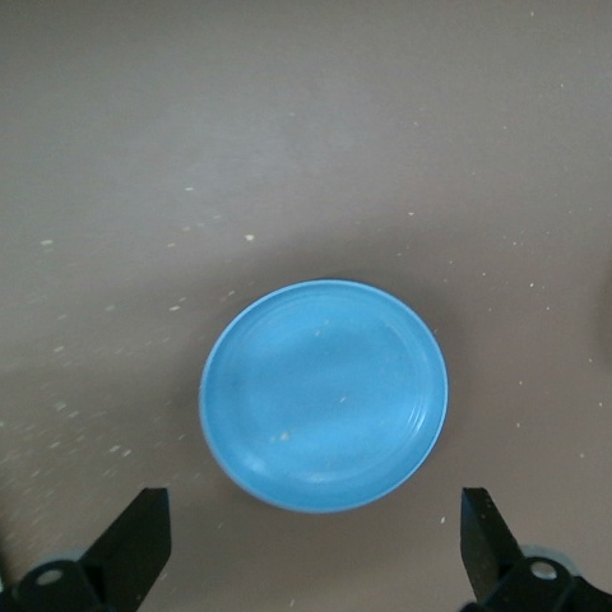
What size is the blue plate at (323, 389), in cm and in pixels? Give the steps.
True size: about 20.0 cm
Opposite edges: (200, 396), (446, 396)
Apparent size = 446 - 200 = 246 px
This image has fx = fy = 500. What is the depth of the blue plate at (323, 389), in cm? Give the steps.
Depth = focal length * true size / apparent size = 500 * 20.0 / 246 = 40.7 cm
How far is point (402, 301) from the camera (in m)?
0.416
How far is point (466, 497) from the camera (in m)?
0.142
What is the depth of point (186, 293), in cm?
38.9
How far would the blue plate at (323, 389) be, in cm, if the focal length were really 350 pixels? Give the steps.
Depth = focal length * true size / apparent size = 350 * 20.0 / 246 = 28.5 cm
